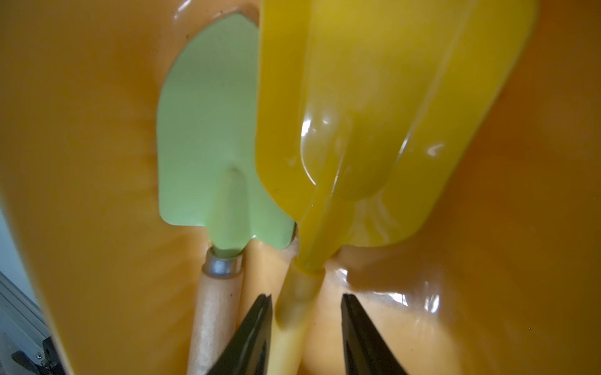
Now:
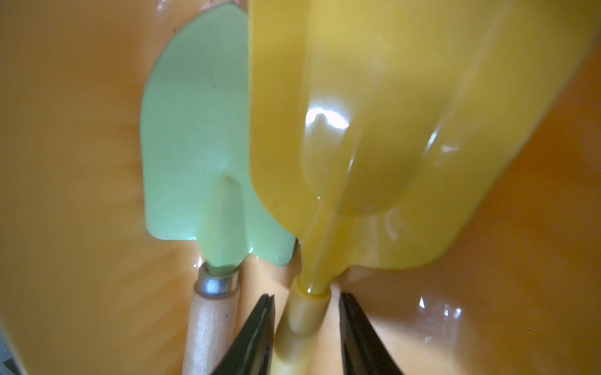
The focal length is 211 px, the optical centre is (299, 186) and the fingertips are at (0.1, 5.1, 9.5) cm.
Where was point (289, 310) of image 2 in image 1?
[288, 283]
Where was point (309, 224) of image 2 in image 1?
[306, 208]
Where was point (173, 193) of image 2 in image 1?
[184, 183]
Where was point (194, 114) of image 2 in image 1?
[204, 112]
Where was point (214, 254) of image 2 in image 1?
[220, 239]
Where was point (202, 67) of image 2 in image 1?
[212, 71]
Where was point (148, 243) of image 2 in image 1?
[160, 229]
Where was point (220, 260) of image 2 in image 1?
[226, 244]
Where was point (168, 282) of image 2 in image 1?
[178, 265]
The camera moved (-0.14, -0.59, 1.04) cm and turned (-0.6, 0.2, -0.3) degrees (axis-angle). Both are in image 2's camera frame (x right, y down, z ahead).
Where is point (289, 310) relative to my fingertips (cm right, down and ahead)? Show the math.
In image 1: (288, 283)
Lens distortion: small
Corrected for the turn = (288, 283) rotated by (0.6, -0.2, 0.3) degrees = (287, 280)
Parallax in y = 280 - 310 = -30 px
Pixels from centre = 280 - 186 = 94 px
Depth = (focal length · move down - pixels from centre · move ahead) / parallax = (211 · (-0.59) - 94 · 1.04) / (-30) = (-124.49 - 97.76) / (-30) = -222.25 / (-30) = 7.4 cm
Right of the camera ≈ -0.4 cm
Down from the camera ≈ 4.0 cm
Offset = (right, down, depth) - fingertips = (-0.4, 4.0, 7.4) - (0.1, 5.1, 9.5) = (-0.5, -1.1, -2.1) cm
Would closing now pinch that exact spot? no
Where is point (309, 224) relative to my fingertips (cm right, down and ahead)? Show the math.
In image 1: (306, 208)
Lens distortion: small
Corrected for the turn = (306, 208) rotated by (0.6, -0.2, 0.3) degrees = (305, 206)
Parallax in y = 206 - 224 = -18 px
Pixels from centre = 206 - 186 = 20 px
Depth = (focal length · move down - pixels from centre · move ahead) / parallax = (211 · (-0.59) - 20 · 1.04) / (-18) = (-124.49 - 20.8) / (-18) = -145.29 / (-18) = 8.1 cm
Right of the camera = (x - centre x) · depth / focal length = (309 - 299) · 8.1 / 211 = 0.4 cm
Down from the camera = (y - centre y) · depth / focal length = (224 - 186) · 8.1 / 211 = 1.5 cm
Offset = (right, down, depth) - fingertips = (0.4, 1.5, 8.1) - (0.1, 5.1, 9.5) = (0.3, -3.6, -1.4) cm
Would closing now pinch that exact spot? no
